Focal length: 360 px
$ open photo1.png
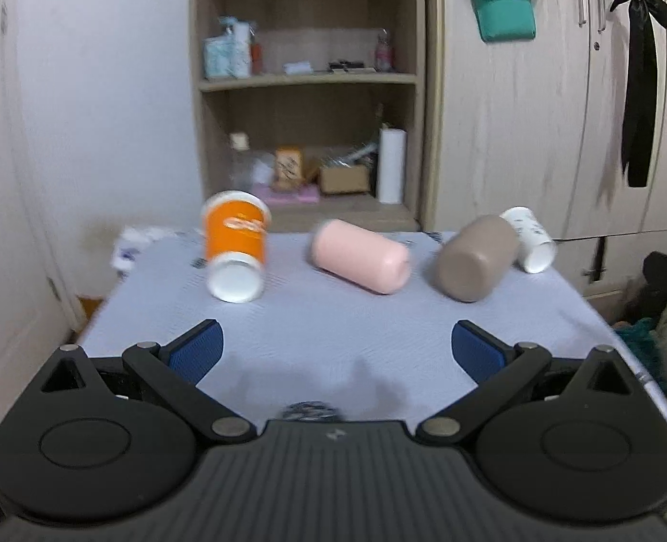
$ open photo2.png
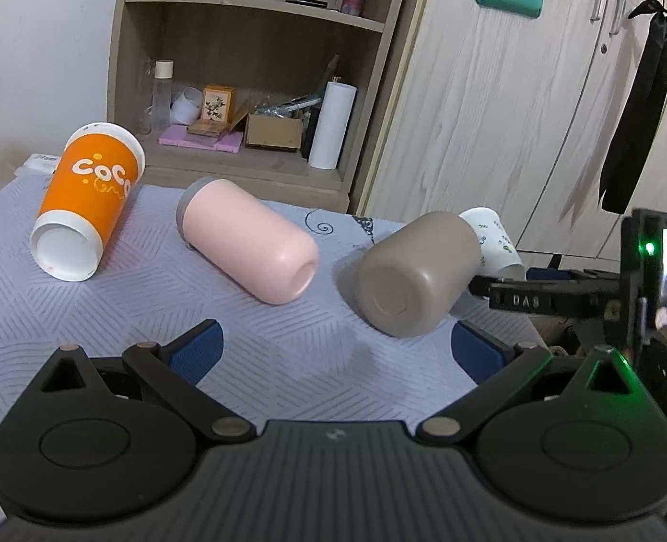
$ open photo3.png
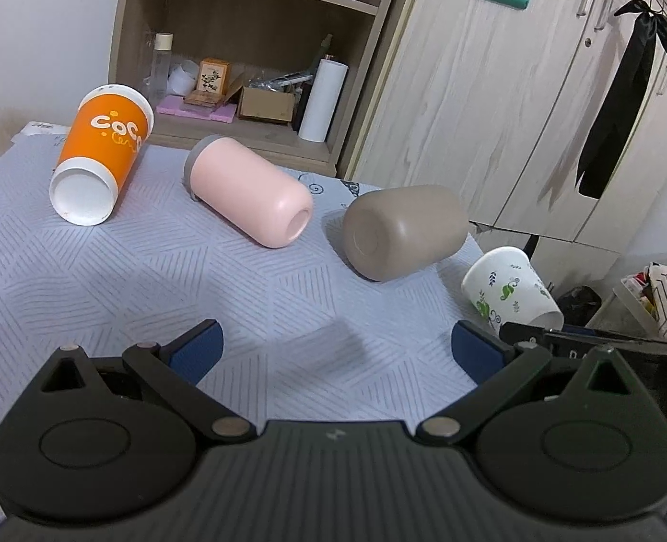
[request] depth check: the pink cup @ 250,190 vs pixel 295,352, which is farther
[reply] pink cup @ 250,190
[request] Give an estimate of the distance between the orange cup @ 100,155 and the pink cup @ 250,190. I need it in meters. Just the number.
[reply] 0.124
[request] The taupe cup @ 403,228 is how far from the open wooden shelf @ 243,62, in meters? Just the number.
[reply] 0.732
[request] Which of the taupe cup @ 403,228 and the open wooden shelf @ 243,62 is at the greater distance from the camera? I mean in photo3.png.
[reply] open wooden shelf
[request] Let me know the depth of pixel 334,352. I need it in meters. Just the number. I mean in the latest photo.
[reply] 0.232
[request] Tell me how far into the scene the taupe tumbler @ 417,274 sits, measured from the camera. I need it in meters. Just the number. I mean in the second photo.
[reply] 0.226
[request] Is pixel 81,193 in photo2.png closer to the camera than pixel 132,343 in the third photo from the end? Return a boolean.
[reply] true
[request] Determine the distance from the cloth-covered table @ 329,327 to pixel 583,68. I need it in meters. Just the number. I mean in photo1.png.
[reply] 0.769
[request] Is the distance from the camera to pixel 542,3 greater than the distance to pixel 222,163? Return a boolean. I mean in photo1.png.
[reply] false
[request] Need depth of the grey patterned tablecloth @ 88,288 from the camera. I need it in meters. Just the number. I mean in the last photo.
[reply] 0.200
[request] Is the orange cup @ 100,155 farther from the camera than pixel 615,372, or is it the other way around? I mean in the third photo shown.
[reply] orange cup @ 100,155
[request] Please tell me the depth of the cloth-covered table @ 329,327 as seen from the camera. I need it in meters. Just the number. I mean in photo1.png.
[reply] 0.348
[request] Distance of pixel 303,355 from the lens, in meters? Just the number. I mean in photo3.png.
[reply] 0.223
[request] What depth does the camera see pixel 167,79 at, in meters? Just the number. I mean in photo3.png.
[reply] 0.671
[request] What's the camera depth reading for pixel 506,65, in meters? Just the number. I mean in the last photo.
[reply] 0.522
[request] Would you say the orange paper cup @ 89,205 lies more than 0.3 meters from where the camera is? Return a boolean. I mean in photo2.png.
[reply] false
